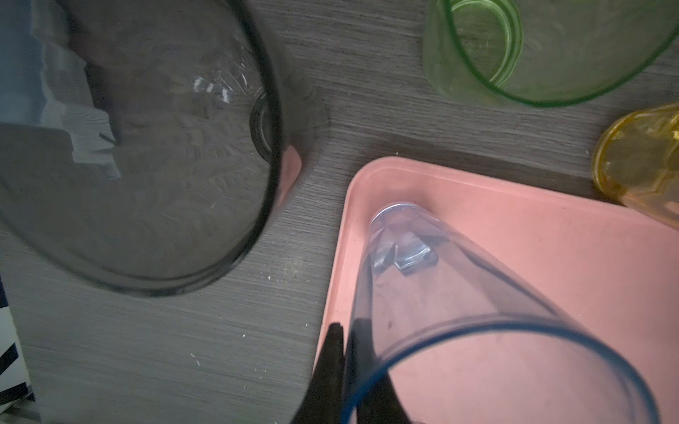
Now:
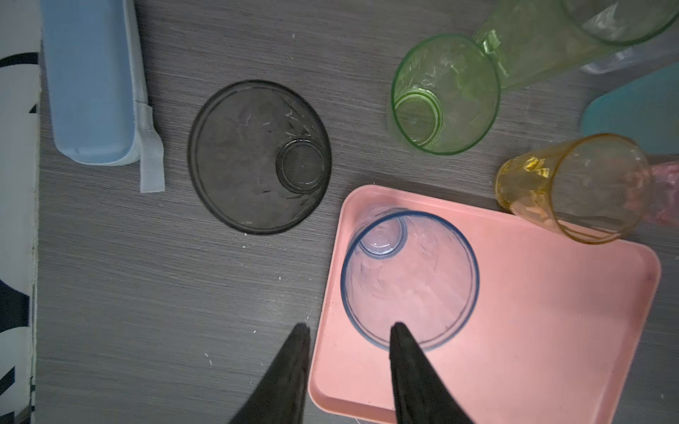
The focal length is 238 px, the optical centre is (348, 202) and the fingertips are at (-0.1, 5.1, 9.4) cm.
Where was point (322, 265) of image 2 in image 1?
[322, 264]
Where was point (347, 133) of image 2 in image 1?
[357, 73]
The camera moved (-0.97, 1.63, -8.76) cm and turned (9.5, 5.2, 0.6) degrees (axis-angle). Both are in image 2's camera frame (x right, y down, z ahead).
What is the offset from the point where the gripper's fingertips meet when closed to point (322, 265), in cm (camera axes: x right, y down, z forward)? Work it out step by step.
Match in image 1: (322, 264)
Lens distortion: small
Without the rotation = (322, 264) rotated by (-9.5, -5.2, -0.6) degrees = (298, 310)
Parallax in y = 310 - 265 = 45 px
Pixels from centre = 310 - 202 = 108 px
Depth = (focal length * move down - pixels from centre * move ahead) / parallax = (238 * 1.63 - 108 * (-8.76)) / 45 = (387.94 - (-946.08)) / 45 = 1334.02 / 45 = 29.6 cm
Right of the camera: about -3.2 cm
Down from the camera: about 7.3 cm
Offset = (right, down, depth) - fingertips = (-3.2, 7.3, 29.6) - (-0.1, 5.1, 9.4) = (-3.1, 2.2, 20.2) cm
Between the fingers? no
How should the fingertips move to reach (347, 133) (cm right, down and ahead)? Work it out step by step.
Match in image 1: (357, 73)
Lens distortion: small
Without the rotation = (357, 73) rotated by (-9.5, -5.2, -0.6) degrees = (334, 120)
Parallax in x = 334 - 347 = -13 px
Pixels from centre = 334 - 348 = -14 px
Depth = (focal length * move right - pixels from centre * move ahead) / parallax = (238 * (-0.97) - (-14) * (-8.76)) / (-13) = (-230.86 - 122.64) / (-13) = -353.5 / (-13) = 27.2 cm
Right of the camera: about -0.1 cm
Down from the camera: about -7.4 cm
Offset = (right, down, depth) - fingertips = (-0.1, -7.4, 27.2) - (-0.1, 5.1, 9.4) = (0.0, -12.5, 17.8) cm
Between the fingers? no
